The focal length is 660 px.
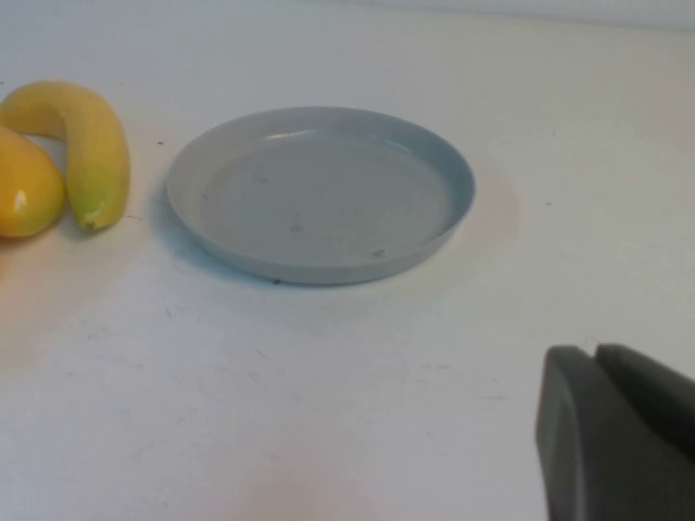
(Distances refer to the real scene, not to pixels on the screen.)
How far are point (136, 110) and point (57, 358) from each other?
27.0cm

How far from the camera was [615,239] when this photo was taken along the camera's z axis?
0.408 meters

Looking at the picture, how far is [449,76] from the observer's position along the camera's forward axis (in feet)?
1.968

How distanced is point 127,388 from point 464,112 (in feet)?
1.184

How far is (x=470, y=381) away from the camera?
1.025 feet

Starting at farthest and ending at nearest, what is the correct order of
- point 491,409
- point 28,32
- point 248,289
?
1. point 28,32
2. point 248,289
3. point 491,409

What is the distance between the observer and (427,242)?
39.2cm

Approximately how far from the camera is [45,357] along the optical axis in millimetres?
316

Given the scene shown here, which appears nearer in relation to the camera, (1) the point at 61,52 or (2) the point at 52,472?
(2) the point at 52,472

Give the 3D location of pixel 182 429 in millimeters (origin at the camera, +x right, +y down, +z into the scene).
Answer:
(-70, 67, 286)

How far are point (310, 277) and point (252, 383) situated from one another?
0.073 meters

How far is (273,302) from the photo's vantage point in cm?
35.2

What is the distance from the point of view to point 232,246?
15.04 inches

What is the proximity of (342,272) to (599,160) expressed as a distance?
0.245 m

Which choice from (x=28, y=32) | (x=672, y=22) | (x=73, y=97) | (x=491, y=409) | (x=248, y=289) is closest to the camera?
(x=491, y=409)

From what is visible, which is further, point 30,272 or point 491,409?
point 30,272

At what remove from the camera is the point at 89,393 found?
300 mm

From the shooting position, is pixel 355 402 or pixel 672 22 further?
pixel 672 22

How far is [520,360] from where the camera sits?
324 millimetres

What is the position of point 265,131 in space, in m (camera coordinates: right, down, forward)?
(-0.057, -0.103, 0.473)

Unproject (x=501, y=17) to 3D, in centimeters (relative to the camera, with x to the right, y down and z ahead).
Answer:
(17.2, -28.3, 73.2)

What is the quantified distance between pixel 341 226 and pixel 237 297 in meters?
0.086

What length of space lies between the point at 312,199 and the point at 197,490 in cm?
21.4
